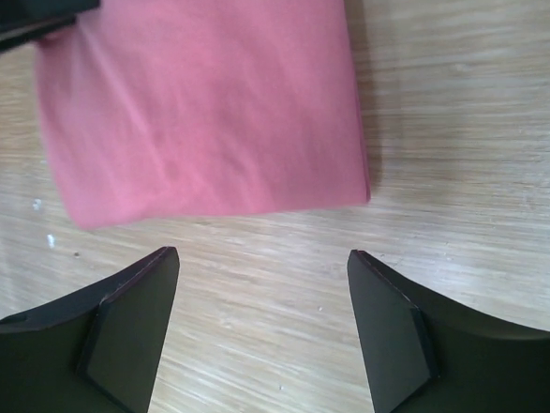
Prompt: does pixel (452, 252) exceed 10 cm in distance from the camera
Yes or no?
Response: Yes.

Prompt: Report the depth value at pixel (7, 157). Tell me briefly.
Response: I'd estimate 40.5 cm.

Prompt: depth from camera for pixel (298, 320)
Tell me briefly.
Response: The camera is 25.7 cm from pixel (298, 320).

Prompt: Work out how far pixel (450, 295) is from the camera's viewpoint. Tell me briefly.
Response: Approximately 20.1 cm.

